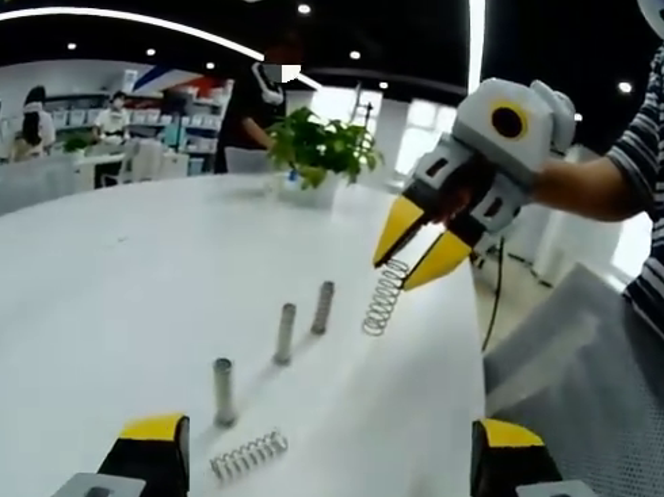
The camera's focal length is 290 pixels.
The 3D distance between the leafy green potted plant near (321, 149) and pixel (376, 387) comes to 80 cm.
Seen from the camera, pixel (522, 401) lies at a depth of 23 cm.
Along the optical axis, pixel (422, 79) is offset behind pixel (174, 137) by 52 cm.
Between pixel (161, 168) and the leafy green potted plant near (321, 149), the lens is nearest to the leafy green potted plant near (321, 149).
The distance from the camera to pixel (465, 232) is 17 cm.
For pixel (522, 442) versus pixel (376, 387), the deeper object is pixel (376, 387).
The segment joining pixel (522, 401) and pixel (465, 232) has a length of 22 cm.
